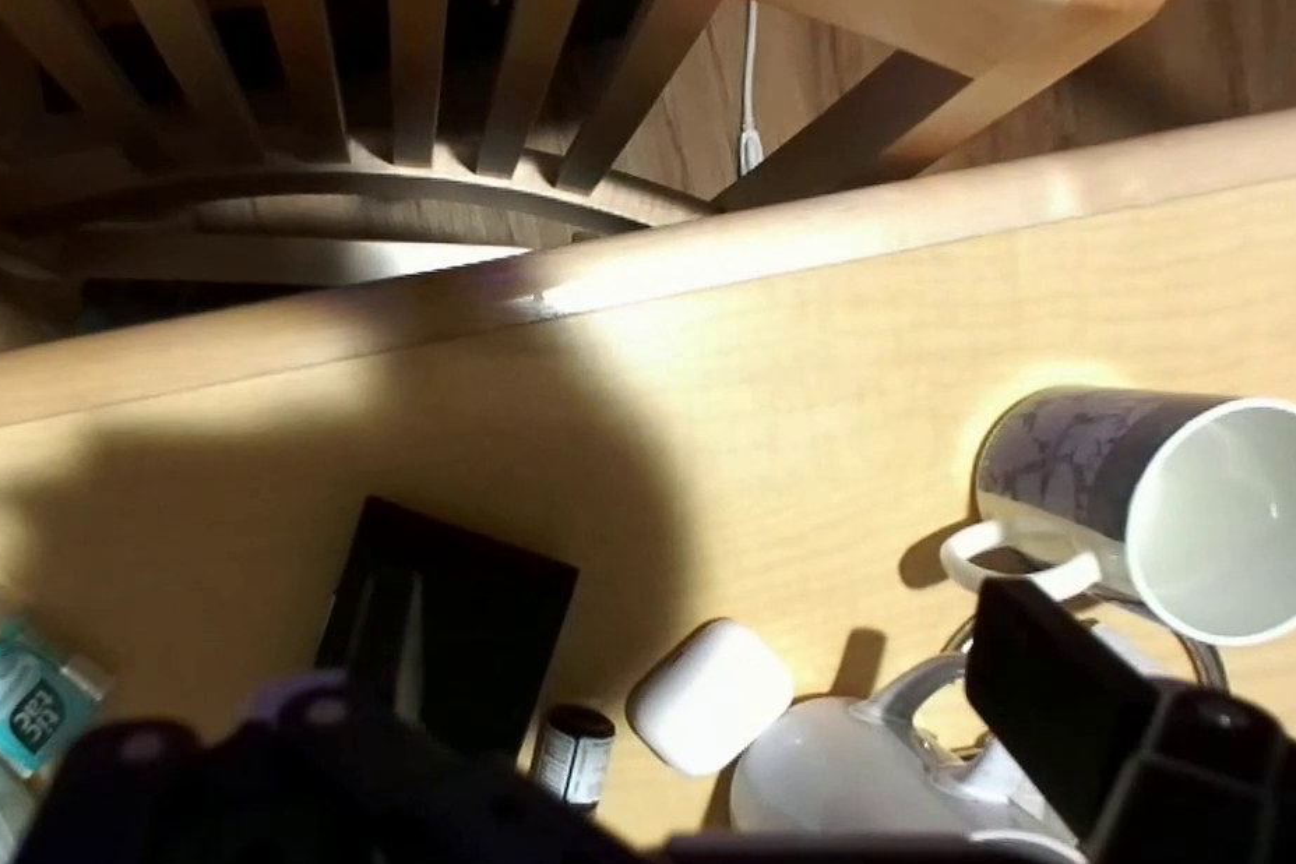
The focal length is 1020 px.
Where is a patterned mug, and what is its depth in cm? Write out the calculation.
Position in the image: (1179, 496)
Edges: (1136, 607), (1183, 394)
Span in the image = √((1183 − 1136)² + (607 − 394)²) = 218 px
True span ≈ 7.1 cm
Depth = focal length × true span ÷ span in the image = 1020 × 7.1 ÷ 218 = 33.2 cm
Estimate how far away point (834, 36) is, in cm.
121.8
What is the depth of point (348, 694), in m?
0.119
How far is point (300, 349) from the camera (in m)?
0.372
